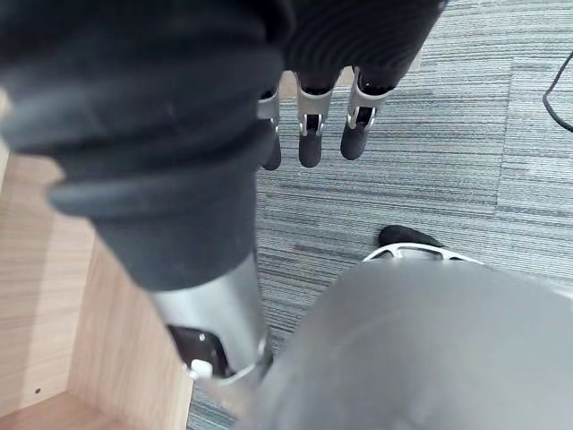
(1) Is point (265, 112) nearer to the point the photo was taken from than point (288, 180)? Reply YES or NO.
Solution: YES
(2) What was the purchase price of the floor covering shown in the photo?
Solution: The photo does not show what the floor covering cost, so I cannot tell.
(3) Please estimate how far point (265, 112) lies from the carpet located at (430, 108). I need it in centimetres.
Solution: 59.8 cm
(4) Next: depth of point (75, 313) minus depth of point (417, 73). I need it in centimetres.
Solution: 14.1 cm
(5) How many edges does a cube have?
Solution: Twelve edges
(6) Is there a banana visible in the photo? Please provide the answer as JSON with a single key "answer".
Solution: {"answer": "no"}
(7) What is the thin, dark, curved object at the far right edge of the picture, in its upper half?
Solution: A black cable or cord
